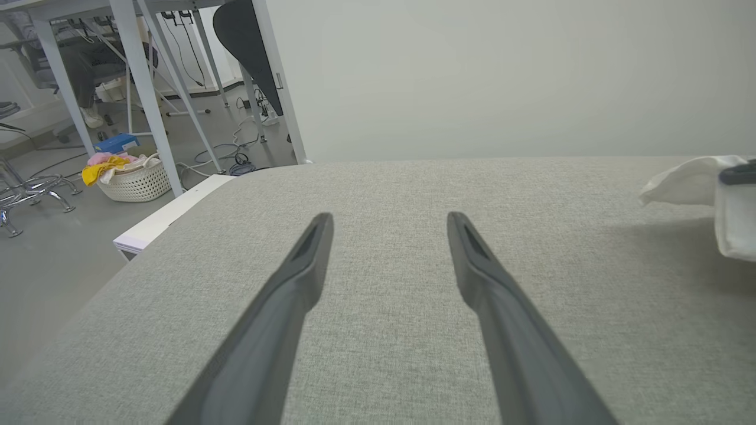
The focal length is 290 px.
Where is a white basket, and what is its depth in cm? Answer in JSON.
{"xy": [137, 185], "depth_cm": 111.9}
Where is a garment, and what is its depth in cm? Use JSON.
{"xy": [93, 172], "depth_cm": 105.9}
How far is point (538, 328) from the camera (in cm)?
6.1
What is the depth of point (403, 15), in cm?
52.3
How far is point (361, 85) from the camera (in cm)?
61.3
